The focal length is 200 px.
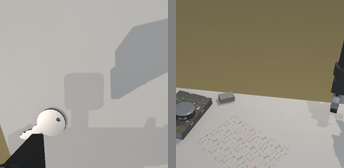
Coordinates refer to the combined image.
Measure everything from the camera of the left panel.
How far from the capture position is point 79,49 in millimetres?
174

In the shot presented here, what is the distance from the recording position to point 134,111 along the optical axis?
0.179 m

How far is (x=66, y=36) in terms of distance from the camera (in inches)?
6.85

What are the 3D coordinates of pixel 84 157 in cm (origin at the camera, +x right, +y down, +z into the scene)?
(0.1, 7.1, 19.6)

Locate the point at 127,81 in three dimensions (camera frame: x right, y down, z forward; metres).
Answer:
(0.039, -0.003, 0.174)

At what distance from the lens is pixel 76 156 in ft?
0.646

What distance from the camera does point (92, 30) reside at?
0.556ft

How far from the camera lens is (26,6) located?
0.570 feet

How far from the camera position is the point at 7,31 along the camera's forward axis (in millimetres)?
181

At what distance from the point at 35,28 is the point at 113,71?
0.076 meters

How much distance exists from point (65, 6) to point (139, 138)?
13.4 centimetres

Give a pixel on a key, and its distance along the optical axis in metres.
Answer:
(47, 124), 0.190 metres

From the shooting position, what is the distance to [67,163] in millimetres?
200
